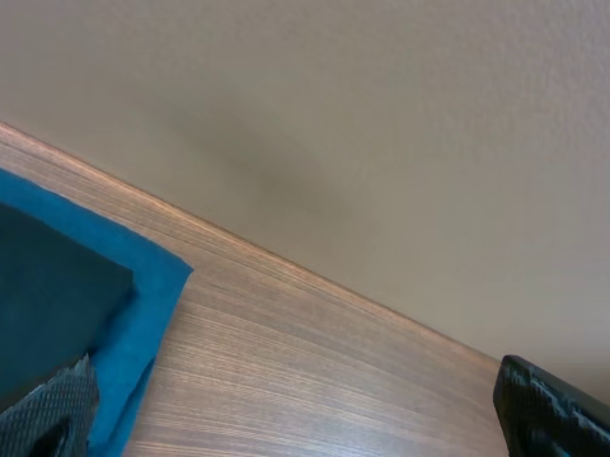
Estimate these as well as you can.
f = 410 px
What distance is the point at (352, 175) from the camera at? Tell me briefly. In camera coordinates, the point at (352, 175) has a depth of 38.3 cm.
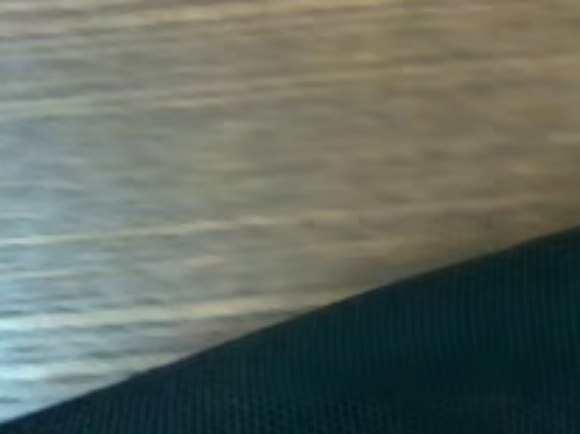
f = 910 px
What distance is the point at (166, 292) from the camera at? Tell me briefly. In camera coordinates, the point at (166, 292) has a depth of 10.9 cm.
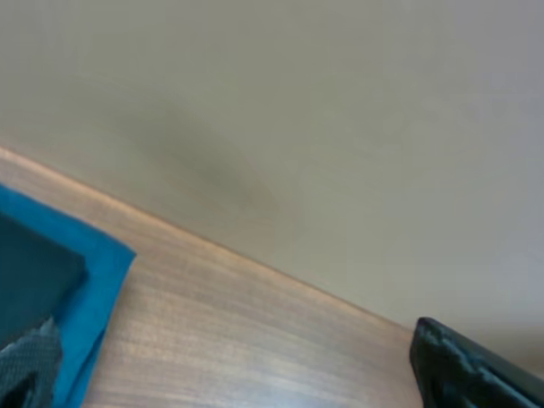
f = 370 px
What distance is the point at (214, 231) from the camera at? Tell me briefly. In camera coordinates, the point at (214, 231) has a depth of 53.3 cm.
